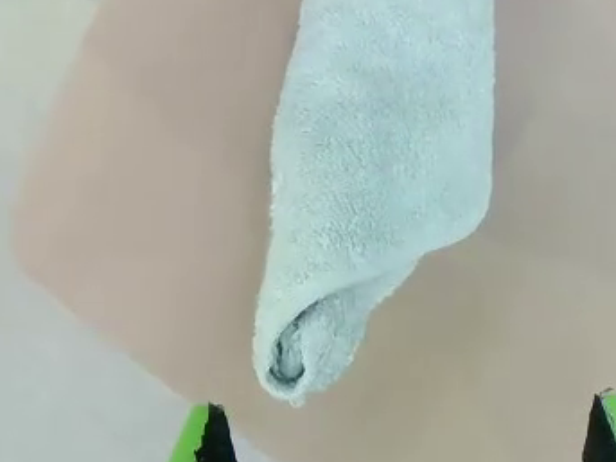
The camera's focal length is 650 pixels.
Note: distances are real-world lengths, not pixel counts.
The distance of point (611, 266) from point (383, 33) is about 7.7 inches.
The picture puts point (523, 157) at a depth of 13.2 inches.
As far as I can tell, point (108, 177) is 15.5 inches from the camera.
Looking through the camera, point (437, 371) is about 14.7 inches away.
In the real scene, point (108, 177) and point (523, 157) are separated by 9.7 inches, point to point.
